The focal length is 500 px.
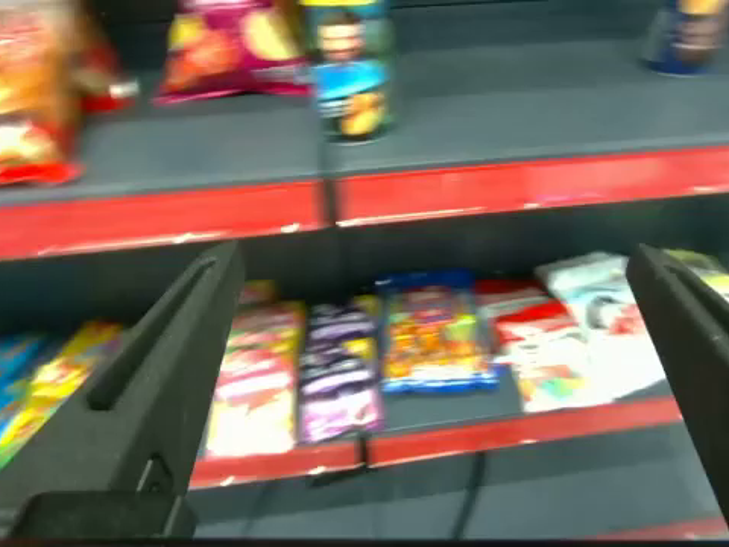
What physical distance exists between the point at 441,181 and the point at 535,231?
20.27 inches

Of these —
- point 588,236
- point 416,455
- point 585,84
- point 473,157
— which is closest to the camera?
point 473,157

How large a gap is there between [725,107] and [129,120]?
586mm

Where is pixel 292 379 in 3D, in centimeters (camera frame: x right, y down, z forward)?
(-10.4, 15.7, 73.7)

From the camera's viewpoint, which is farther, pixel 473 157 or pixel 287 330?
pixel 287 330

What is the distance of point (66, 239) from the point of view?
413 mm

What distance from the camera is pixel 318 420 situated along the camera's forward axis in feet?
2.276

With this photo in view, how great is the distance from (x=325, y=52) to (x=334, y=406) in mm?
475

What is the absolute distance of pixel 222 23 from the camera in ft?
1.660

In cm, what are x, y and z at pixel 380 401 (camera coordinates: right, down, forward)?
(2.5, 18.7, 71.3)

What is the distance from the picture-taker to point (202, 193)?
0.396 metres

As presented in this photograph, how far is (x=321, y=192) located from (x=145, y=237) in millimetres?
147

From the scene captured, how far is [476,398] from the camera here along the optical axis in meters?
0.706

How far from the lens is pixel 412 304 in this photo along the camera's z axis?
81.3cm

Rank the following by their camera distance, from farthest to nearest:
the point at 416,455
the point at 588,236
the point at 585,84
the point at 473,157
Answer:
the point at 588,236 > the point at 416,455 > the point at 585,84 > the point at 473,157

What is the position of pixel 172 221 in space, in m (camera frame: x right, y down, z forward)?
(-0.151, -0.041, 0.404)

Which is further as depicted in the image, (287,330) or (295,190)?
(287,330)

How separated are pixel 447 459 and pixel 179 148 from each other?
2.819 feet

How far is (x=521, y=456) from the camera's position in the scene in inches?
41.10

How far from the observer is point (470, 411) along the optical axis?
0.694 metres

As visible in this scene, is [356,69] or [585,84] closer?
[356,69]

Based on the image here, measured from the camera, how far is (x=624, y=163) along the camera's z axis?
39.1 cm

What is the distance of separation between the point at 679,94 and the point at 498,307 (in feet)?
1.392
